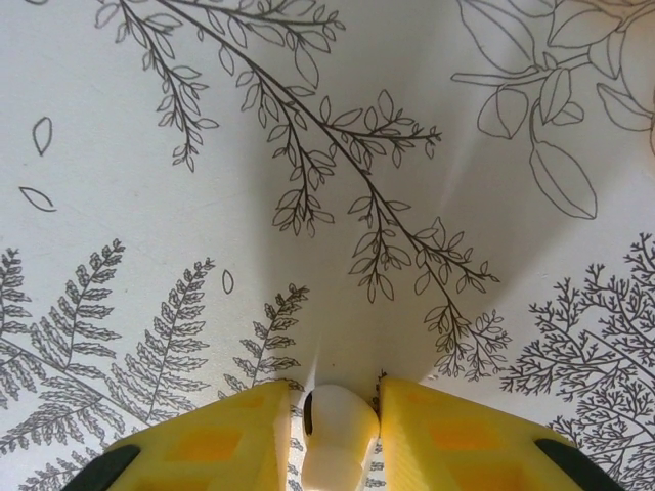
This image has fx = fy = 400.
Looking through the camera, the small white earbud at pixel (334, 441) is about 8.4 centimeters away.
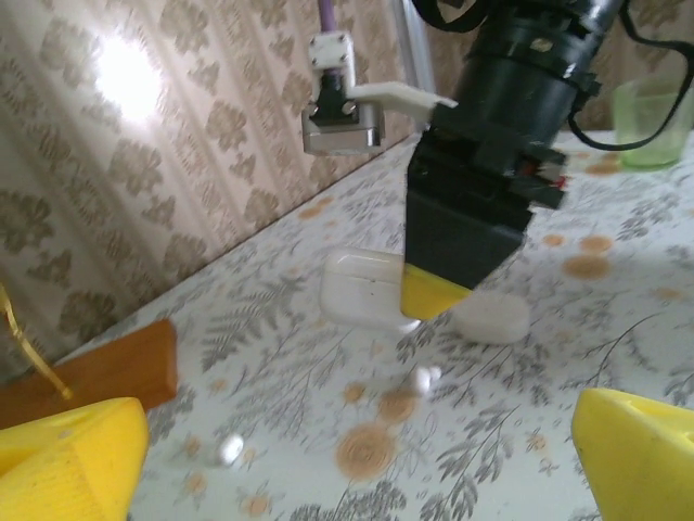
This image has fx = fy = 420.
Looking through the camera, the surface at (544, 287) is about 37.9 centimeters away.
